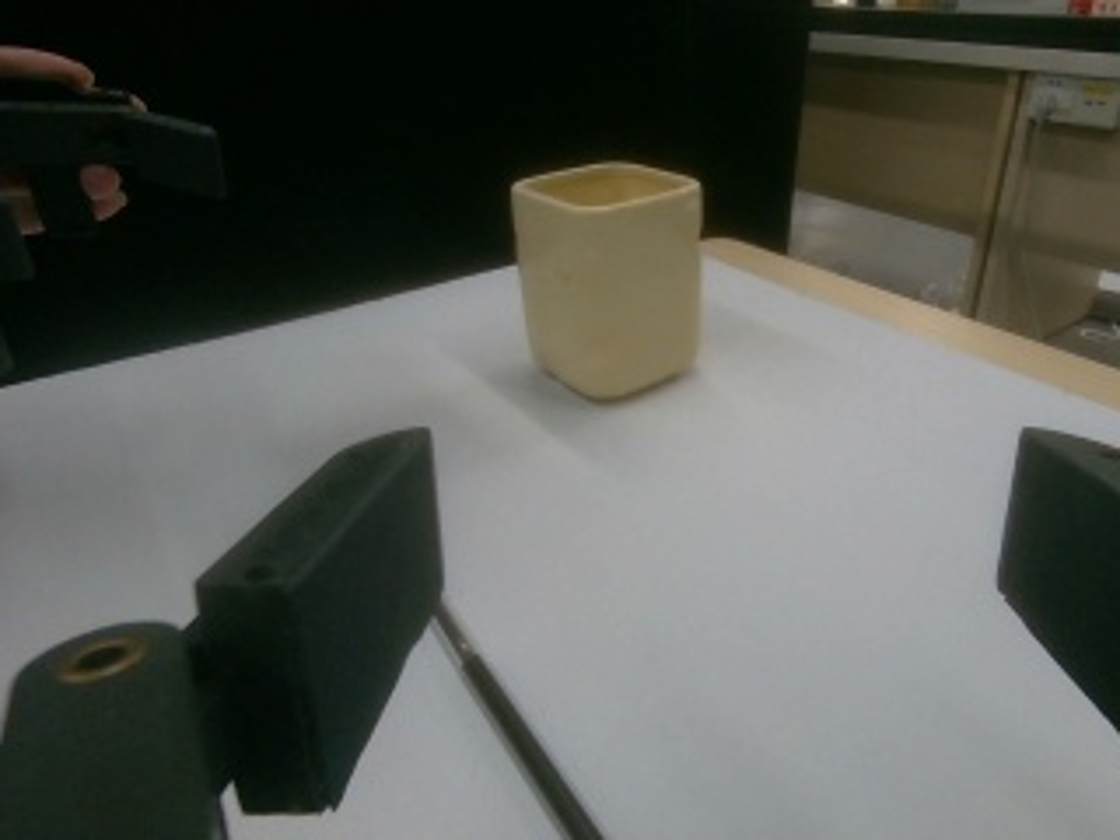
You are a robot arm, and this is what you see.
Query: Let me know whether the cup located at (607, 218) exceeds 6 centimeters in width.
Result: yes
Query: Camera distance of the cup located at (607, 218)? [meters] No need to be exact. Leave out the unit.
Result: 0.37
